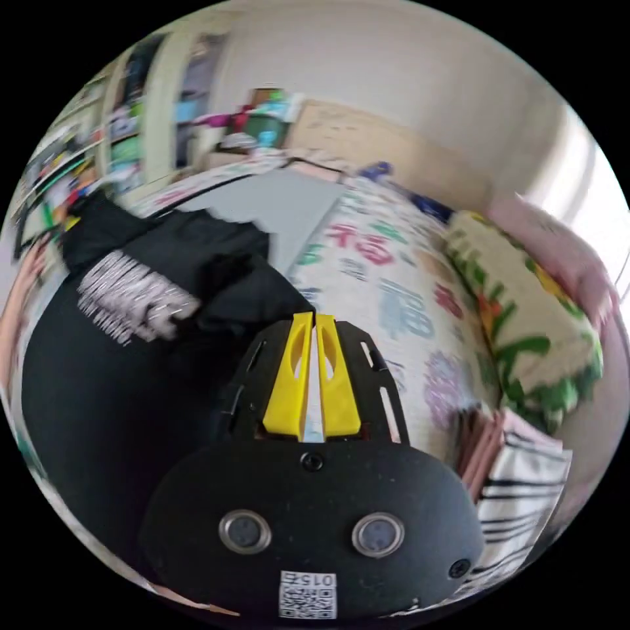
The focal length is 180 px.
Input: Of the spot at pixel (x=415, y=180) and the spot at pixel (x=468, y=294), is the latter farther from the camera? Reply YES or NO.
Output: NO
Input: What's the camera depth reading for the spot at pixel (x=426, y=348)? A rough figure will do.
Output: 46 centimetres
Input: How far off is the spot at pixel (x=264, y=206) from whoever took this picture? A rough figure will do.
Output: 71 centimetres
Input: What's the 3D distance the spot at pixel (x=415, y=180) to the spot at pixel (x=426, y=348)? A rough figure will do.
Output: 256 centimetres
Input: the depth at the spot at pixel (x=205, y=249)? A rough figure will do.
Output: 45 centimetres
